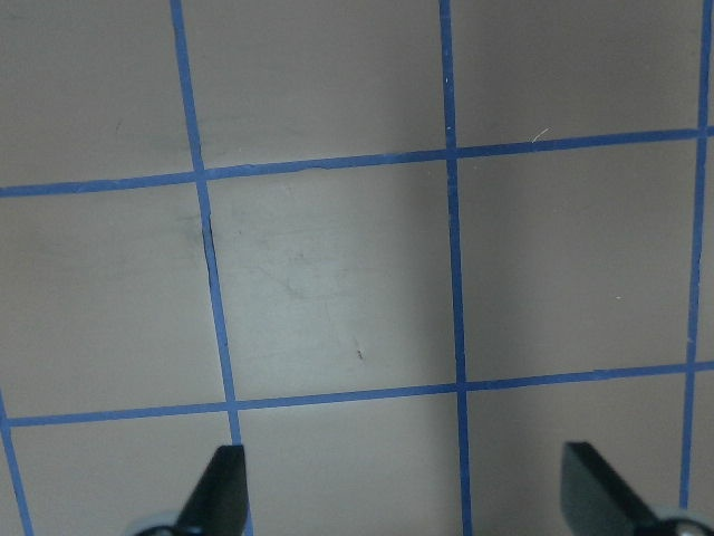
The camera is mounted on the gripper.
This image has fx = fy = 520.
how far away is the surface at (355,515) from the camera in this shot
around 567 mm
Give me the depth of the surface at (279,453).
around 551 mm
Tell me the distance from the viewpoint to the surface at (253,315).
around 520 mm
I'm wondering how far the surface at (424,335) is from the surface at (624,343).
around 207 mm
